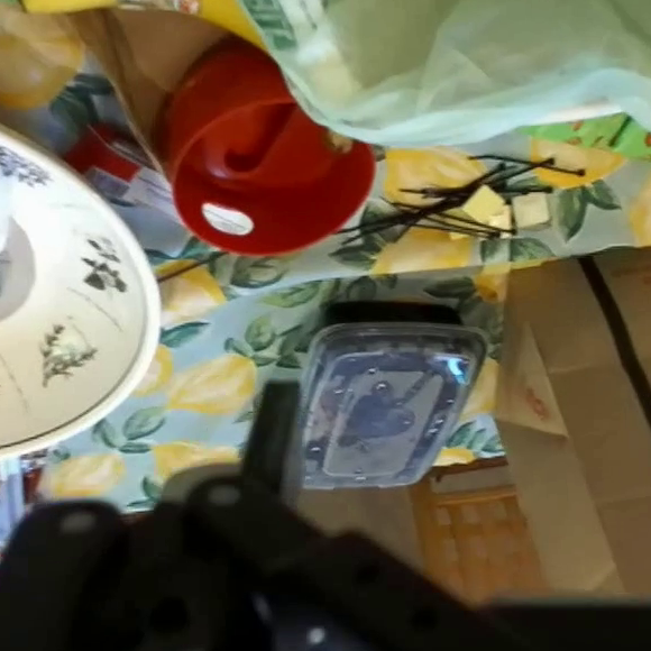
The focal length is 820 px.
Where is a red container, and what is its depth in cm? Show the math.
Pixel: (269, 158)
Opposite edges: (171, 93), (331, 234)
Apparent size = √((331 - 171)² + (234 - 93)²) = 213 px
Physical size ≈ 13.0 cm
Depth = focal length · physical size / apparent size = 820 · 13.0 / 213 = 50.0 cm
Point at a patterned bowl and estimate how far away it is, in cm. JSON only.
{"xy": [90, 281], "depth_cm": 57.7}
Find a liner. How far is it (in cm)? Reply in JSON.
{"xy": [605, 23], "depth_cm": 27.8}
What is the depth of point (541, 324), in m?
0.644
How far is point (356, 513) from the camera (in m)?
1.667
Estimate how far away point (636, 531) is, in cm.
53.8
